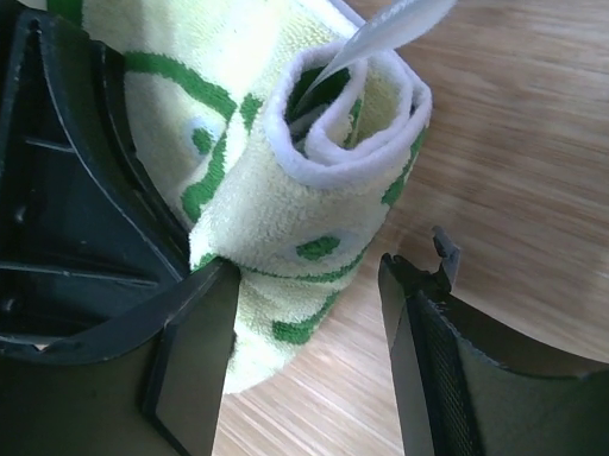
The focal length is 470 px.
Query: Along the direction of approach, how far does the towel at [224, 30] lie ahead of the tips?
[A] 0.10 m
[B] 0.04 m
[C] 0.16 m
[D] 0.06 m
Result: [D] 0.06 m
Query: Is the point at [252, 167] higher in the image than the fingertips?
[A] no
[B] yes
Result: [B] yes
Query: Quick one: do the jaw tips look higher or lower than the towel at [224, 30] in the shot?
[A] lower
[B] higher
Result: [A] lower
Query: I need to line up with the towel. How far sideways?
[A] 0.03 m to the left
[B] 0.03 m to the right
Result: [A] 0.03 m to the left
